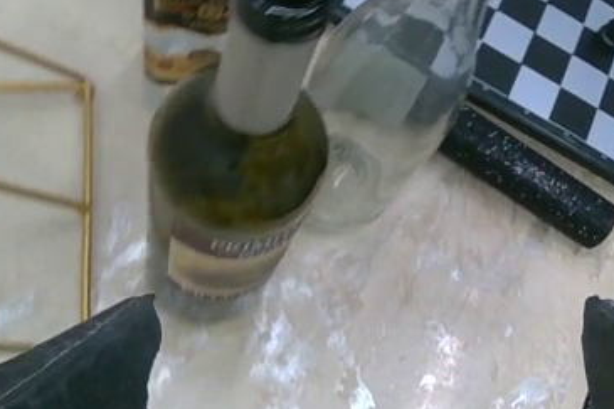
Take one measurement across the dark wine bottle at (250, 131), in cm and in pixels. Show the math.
Actual span: about 6.8 cm
Edge pixels: (151, 129), (325, 134)
Span in the image = sqrt((325 - 151)^2 + (134 - 129)^2) = 174 px
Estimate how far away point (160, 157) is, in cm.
27.8
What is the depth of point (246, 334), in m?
0.449
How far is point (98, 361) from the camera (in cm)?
11.8
